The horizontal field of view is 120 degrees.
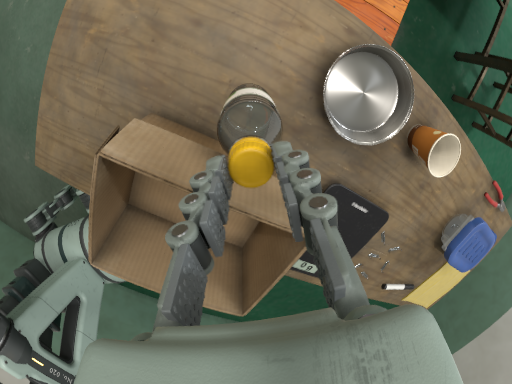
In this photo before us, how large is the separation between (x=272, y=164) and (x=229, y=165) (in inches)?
1.09

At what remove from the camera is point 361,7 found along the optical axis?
435 mm

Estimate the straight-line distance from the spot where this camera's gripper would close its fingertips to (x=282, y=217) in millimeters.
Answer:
124

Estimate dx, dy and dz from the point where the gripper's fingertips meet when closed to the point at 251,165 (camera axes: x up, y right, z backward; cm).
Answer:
(0.8, 0.0, -0.7)

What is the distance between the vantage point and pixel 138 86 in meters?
0.316

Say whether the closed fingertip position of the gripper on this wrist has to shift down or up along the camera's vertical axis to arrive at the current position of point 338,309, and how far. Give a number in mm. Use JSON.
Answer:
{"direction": "down", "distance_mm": 43}

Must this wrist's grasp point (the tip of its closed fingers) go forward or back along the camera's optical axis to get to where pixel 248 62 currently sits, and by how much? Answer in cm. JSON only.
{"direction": "forward", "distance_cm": 16.0}

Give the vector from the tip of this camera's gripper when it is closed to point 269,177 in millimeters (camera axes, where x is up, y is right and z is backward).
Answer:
(0, 12, -12)

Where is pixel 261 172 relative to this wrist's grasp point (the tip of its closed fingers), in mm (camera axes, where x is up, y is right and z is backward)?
(4, 6, -10)

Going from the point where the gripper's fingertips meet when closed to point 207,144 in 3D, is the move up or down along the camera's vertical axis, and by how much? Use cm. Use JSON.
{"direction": "up", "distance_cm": 5.8}

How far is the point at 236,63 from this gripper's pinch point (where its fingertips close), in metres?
0.236

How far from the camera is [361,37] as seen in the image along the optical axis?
0.288 m

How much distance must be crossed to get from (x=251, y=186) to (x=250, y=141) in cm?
3.0

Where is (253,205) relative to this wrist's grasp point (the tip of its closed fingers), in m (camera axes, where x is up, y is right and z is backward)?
(-0.023, 0.000, -0.106)

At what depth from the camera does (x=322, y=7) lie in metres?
0.266

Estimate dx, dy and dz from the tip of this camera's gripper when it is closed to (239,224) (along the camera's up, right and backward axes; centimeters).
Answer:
(-7.0, -2.8, -30.3)

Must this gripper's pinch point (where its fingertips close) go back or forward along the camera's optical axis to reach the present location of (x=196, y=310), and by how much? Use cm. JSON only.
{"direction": "back", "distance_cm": 6.8}

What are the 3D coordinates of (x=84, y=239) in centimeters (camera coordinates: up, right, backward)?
(-14.1, -50.9, -59.1)

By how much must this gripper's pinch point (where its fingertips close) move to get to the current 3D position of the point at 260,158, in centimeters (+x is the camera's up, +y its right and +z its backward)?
(1.2, 0.6, -0.5)
